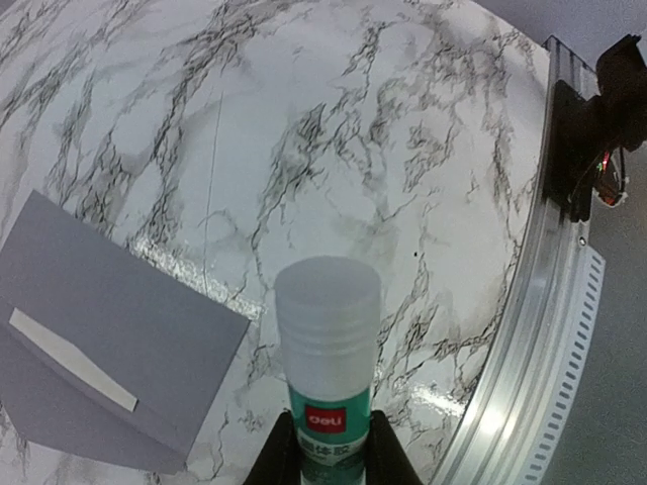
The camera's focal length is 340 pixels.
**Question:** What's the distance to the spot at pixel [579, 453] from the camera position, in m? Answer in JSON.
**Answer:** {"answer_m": 0.246}

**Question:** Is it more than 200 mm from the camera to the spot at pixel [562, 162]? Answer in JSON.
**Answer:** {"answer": true}

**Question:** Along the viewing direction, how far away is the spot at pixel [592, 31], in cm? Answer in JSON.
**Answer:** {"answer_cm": 33.7}

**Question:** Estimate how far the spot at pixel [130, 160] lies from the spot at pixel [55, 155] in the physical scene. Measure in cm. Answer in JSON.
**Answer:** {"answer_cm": 8.1}

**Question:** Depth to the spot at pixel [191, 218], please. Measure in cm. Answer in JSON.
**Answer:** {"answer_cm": 23.1}

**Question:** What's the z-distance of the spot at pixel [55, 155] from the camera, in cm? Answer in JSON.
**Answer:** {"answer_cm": 22.0}

